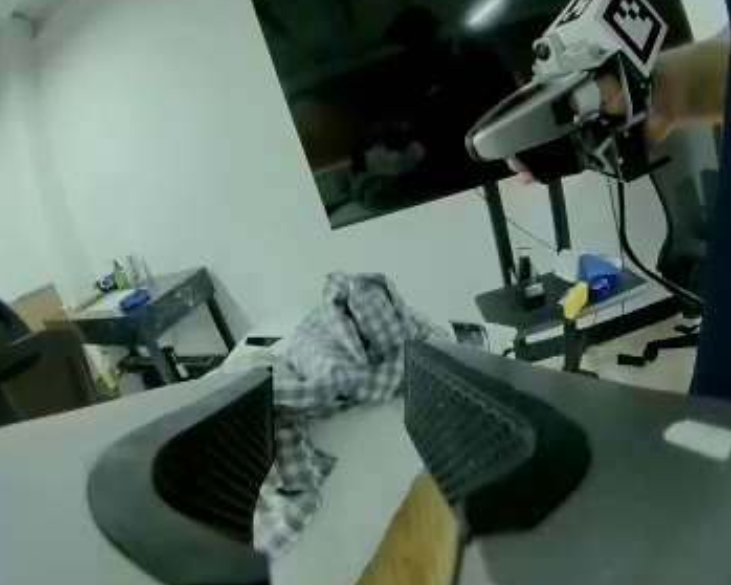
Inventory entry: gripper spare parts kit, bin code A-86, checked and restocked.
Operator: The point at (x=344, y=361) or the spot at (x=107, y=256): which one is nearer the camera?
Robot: The point at (x=344, y=361)
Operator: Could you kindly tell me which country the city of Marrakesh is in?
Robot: Marrakesh is in Morocco.
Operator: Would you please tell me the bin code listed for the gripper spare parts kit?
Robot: A-86
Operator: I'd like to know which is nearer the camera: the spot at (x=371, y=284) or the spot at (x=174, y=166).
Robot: The spot at (x=371, y=284)
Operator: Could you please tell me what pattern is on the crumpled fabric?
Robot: A grey and white check
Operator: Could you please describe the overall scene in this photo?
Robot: The view looks out between two dark gripper fingers over a table in a room with pale walls. A crumpled fabric item lies on the table, and a large dark screen stands behind it. On the right, a person's hand holds a handheld device, and a small side table with items on it stands to the left.
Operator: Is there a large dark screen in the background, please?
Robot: Yes, there is.
